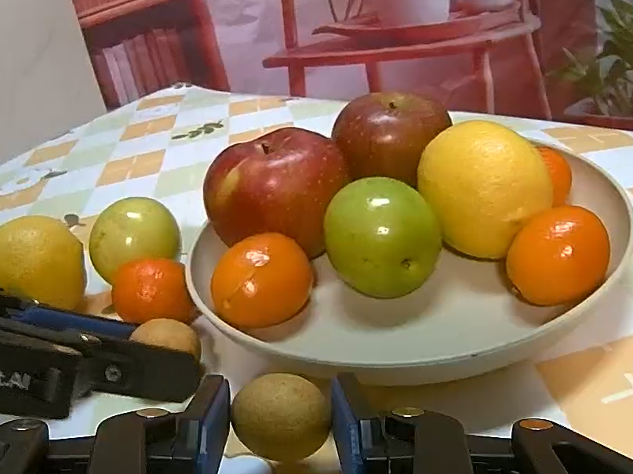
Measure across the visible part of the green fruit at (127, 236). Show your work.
True span ~ 4.4 cm
Edge pixels: (89, 251), (174, 219)
Span in the image = sqrt((174 - 89)**2 + (251 - 219)**2) = 91 px
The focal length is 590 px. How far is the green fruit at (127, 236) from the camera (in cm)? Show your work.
Depth = focal length * true span / span in the image = 590 * 4.4 / 91 = 28.5 cm
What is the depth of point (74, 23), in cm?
112.0
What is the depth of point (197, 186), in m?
0.398
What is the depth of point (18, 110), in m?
1.219
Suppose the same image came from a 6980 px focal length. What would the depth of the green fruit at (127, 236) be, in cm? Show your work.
Depth = focal length * true span / span in the image = 6980 * 4.4 / 91 = 337.5 cm
